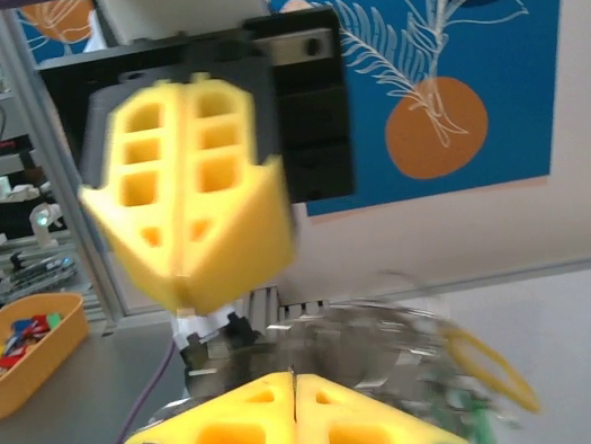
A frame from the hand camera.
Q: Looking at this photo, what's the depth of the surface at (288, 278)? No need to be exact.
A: 80 centimetres
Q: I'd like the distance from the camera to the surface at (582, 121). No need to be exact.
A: 71 centimetres
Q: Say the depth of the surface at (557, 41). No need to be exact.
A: 66 centimetres
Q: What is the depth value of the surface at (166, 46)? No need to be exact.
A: 14 centimetres
